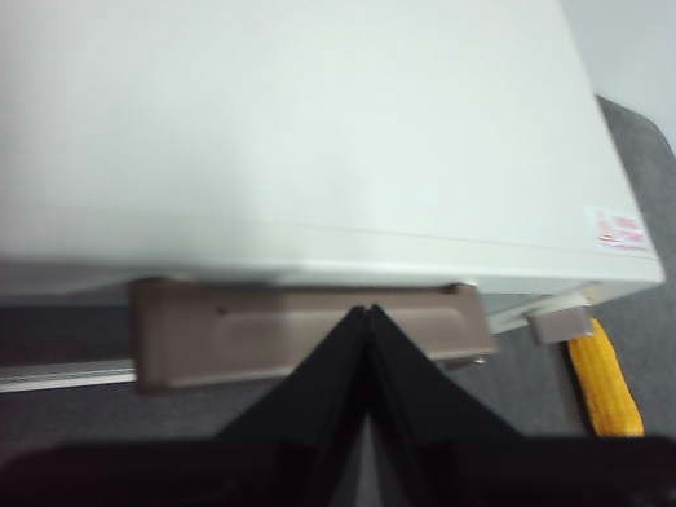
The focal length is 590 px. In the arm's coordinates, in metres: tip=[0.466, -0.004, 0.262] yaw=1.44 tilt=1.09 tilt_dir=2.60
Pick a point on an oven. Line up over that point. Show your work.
Oven: at (265, 89)
Going straight down, the gripper lands at: (277, 392)
Gap right in the picture ≈ -0.015 m
Gap up in the picture ≈ 0.095 m
Picture right, in the arm's axes = (cos(yaw), sin(yaw)) = (cos(1.44), sin(1.44)) = (0.130, 0.991)
Picture up, in the arm's axes = (-sin(yaw), cos(yaw)) = (-0.991, 0.130)
Move = gap right × picture right + gap up × picture up = -0.015 × (0.130, 0.991) + 0.095 × (-0.991, 0.130) = (-0.096, -0.003) m
Target = tip + move = (0.466, -0.004) + (-0.096, -0.003) = (0.370, -0.007) m
Length of the move = √((-0.096)² + (-0.003)²) = 0.096 m
Lined up already (within 0.02 m)? 0.096 ≥ 0.02, so no
